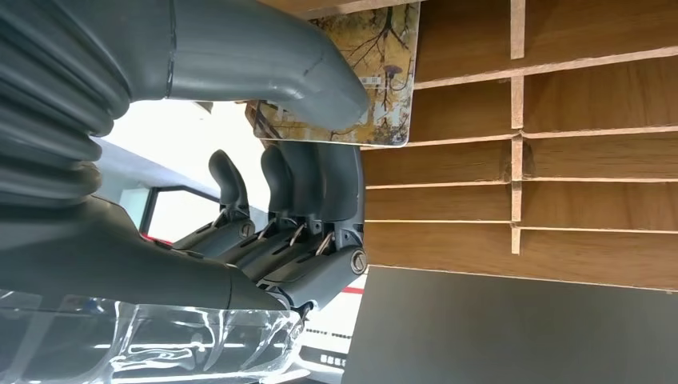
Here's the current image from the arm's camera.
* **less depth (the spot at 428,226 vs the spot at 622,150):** spot at 622,150
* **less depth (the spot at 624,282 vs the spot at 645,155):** spot at 645,155
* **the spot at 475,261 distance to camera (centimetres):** 17.4
